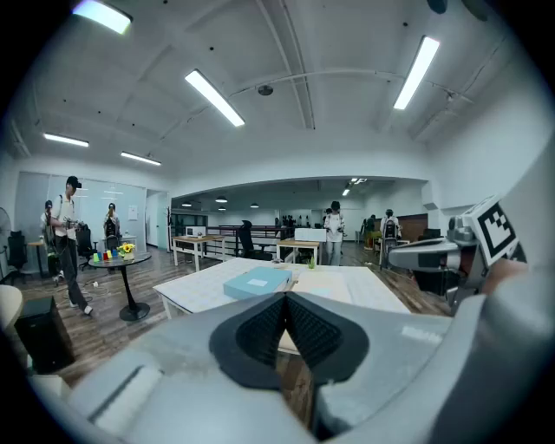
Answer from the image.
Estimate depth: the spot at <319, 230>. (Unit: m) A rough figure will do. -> 2.40
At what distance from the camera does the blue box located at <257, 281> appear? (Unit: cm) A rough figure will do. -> 61
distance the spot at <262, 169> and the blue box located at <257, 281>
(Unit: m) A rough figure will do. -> 2.98
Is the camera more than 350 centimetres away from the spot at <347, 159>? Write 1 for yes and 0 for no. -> 0
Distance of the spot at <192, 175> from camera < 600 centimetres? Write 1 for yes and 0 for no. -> 1
